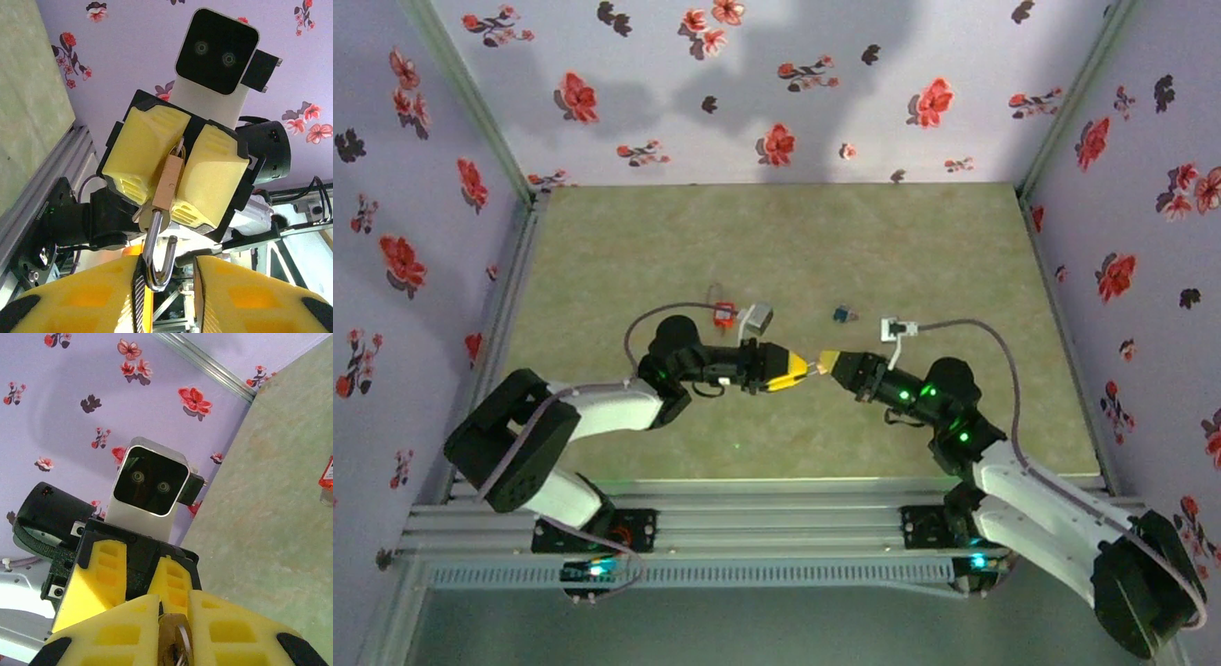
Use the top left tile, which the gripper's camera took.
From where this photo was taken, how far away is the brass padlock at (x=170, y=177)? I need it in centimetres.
10.0 cm
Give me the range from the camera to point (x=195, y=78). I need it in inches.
6.7 in
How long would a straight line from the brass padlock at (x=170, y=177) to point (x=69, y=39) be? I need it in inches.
23.3 in
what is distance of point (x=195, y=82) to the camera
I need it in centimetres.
17.1 cm
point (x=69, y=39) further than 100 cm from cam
No
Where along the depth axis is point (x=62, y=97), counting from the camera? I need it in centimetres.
55.2 cm
